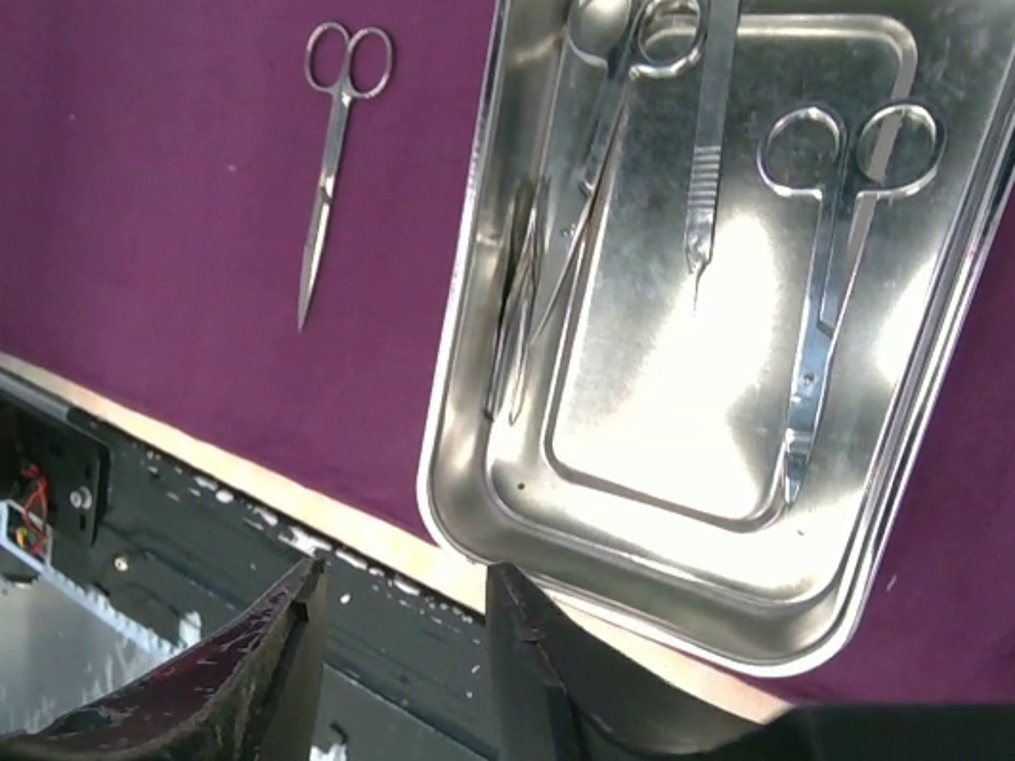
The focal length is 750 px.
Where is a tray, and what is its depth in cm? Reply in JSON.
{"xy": [637, 473], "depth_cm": 29.7}
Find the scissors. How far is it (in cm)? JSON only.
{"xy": [343, 90], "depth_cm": 33.8}
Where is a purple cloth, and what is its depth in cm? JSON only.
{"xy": [155, 129], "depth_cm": 40.5}
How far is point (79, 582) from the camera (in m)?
0.504
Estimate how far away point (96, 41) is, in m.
0.417
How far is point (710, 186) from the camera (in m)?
0.265
